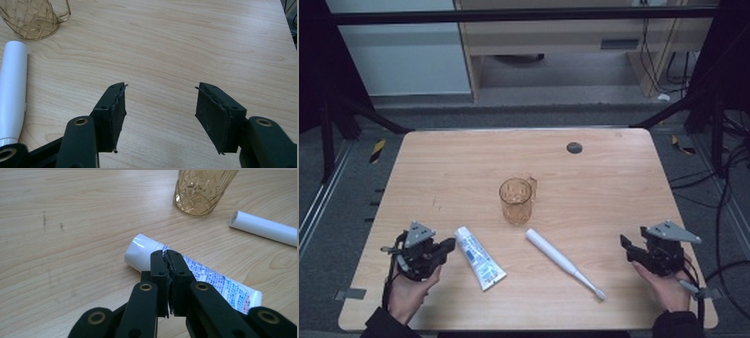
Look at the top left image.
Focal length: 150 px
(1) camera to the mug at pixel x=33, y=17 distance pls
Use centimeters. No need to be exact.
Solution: The mug at pixel x=33, y=17 lies at roughly 23 cm from the camera.
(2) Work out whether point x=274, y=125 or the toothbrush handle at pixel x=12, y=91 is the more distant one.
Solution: Seen from the camera, of point x=274, y=125 and the toothbrush handle at pixel x=12, y=91 the further one is the toothbrush handle at pixel x=12, y=91.
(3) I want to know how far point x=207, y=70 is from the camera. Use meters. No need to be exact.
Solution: The z-distance from the camera to point x=207, y=70 is 0.21 m.
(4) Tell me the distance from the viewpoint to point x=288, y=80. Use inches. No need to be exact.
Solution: From the lens, point x=288, y=80 is about 8 in away.
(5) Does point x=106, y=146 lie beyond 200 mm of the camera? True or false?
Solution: False.
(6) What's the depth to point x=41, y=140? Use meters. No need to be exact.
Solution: Point x=41, y=140 appears at a camera distance of 0.15 m.
